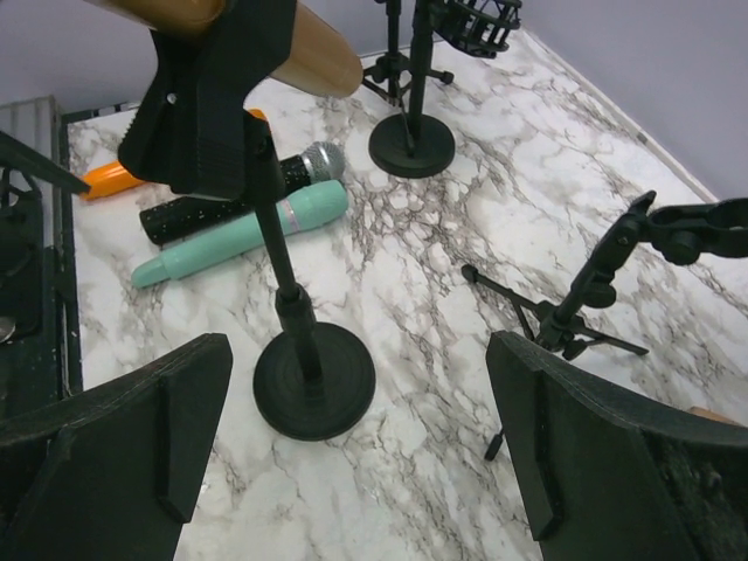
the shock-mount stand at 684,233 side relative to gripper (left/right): right
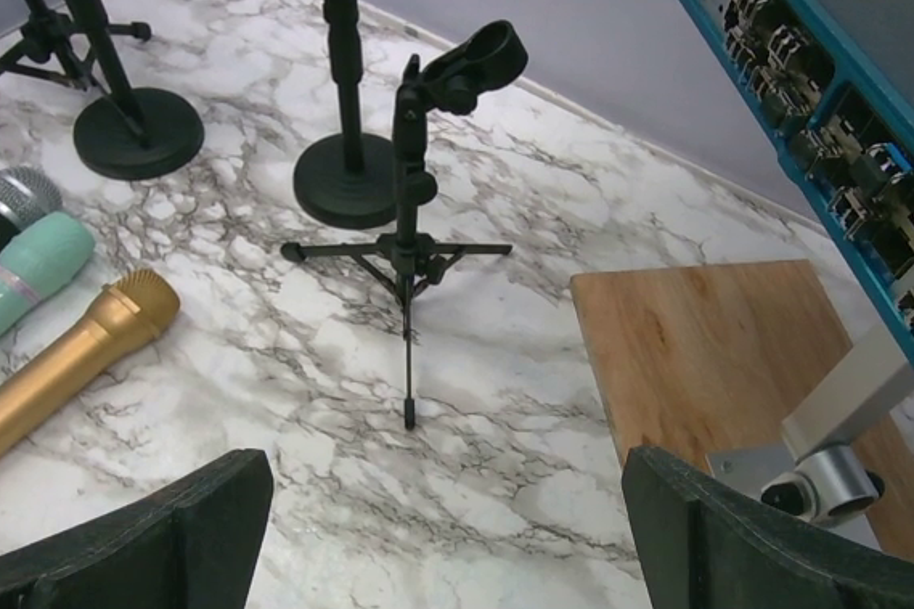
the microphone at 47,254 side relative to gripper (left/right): left
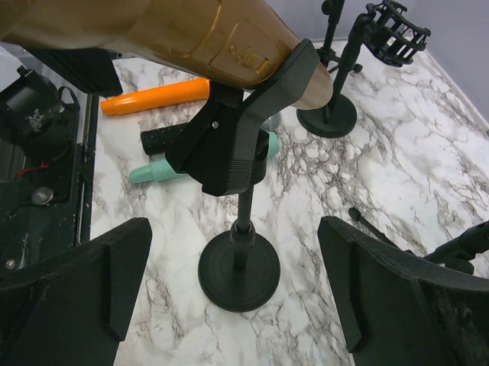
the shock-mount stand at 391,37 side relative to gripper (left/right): right
